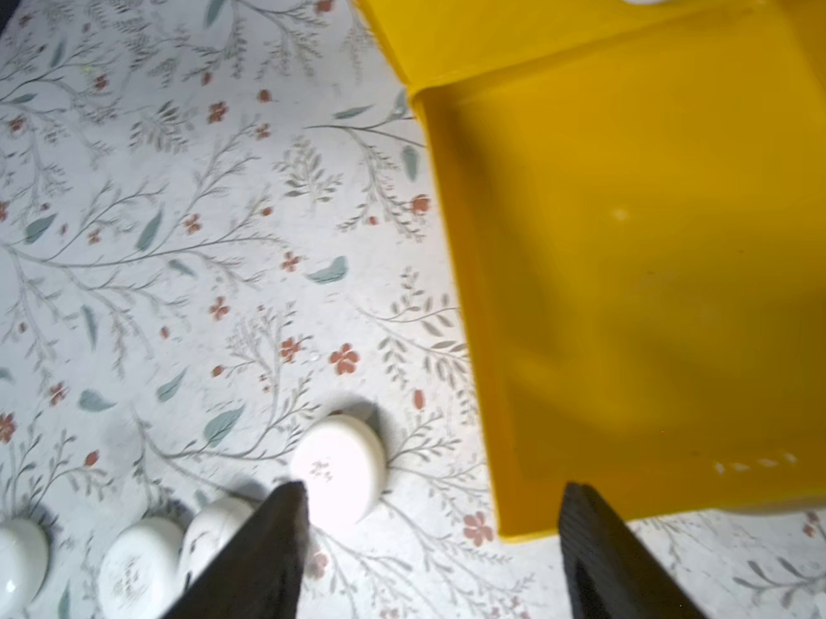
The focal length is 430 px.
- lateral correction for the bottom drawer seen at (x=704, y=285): Right
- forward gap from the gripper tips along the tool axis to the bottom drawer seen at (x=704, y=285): 11.5cm
